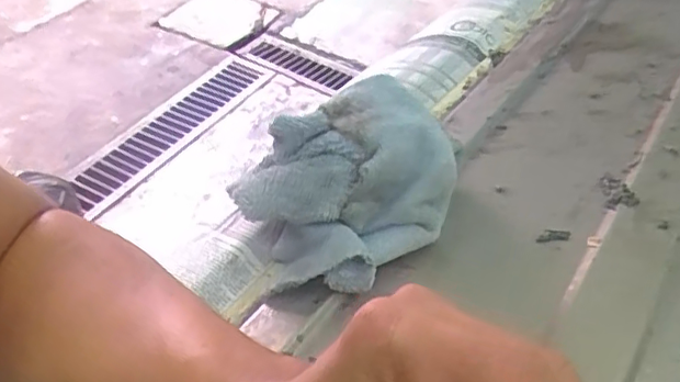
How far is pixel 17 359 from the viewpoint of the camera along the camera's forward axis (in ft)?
0.949

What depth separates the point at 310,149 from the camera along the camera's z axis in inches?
15.53

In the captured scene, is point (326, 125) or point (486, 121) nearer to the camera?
point (326, 125)

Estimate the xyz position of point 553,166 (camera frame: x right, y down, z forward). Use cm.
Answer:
(15.4, -1.8, 46.7)

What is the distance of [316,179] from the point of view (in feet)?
1.258

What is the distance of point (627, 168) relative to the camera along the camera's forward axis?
46.6 cm

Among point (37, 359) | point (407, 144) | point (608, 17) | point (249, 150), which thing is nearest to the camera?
point (37, 359)

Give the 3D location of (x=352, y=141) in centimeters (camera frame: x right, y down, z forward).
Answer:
(0.7, -2.9, 38.0)

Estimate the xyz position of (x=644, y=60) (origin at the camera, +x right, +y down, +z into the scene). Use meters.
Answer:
(0.276, -0.118, 0.586)

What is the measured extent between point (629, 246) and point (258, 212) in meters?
0.234

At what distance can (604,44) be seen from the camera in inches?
24.65

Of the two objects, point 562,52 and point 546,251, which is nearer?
point 546,251

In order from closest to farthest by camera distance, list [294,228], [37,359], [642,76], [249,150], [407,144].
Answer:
[37,359] → [407,144] → [294,228] → [642,76] → [249,150]

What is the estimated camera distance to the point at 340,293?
379 millimetres

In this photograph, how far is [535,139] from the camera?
0.494 metres

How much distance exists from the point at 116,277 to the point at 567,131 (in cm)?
34.8

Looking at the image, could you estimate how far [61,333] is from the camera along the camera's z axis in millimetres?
292

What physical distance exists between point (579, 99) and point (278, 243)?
28.8cm

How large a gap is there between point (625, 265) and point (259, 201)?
0.227 metres

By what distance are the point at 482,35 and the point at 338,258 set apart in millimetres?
359

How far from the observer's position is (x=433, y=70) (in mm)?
578

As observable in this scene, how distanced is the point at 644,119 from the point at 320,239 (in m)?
0.296

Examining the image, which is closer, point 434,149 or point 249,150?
point 434,149
